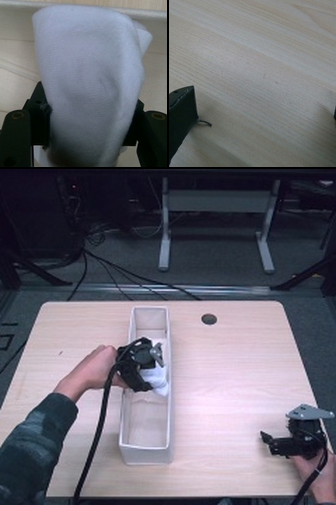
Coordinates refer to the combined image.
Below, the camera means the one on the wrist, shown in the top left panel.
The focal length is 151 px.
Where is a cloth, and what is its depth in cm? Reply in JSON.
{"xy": [88, 77], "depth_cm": 7.5}
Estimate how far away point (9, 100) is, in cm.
19.2
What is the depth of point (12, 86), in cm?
19.1
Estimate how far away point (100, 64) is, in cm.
7.5
